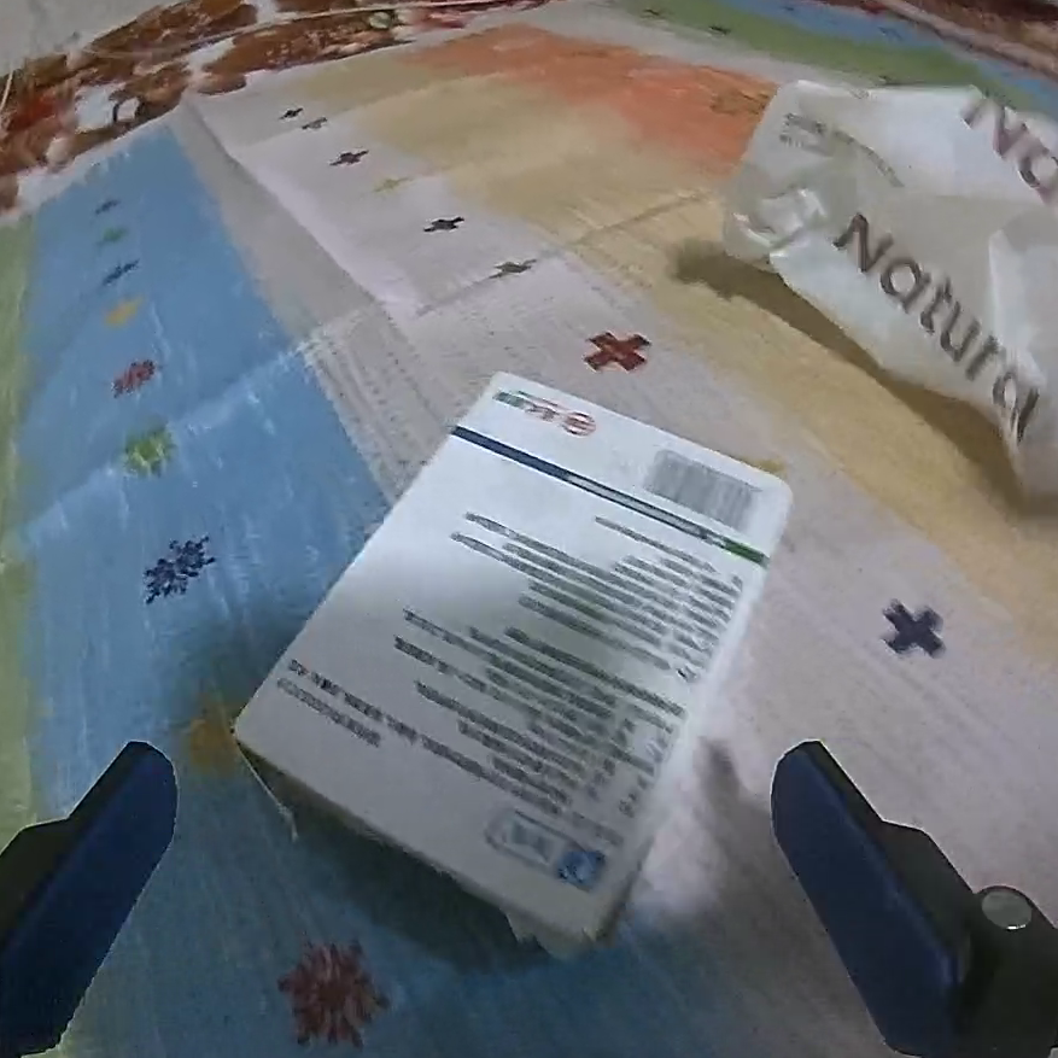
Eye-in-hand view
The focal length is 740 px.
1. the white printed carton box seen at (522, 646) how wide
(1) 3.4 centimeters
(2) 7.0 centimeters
(2)
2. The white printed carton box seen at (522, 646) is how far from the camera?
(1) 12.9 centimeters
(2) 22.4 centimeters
(1)
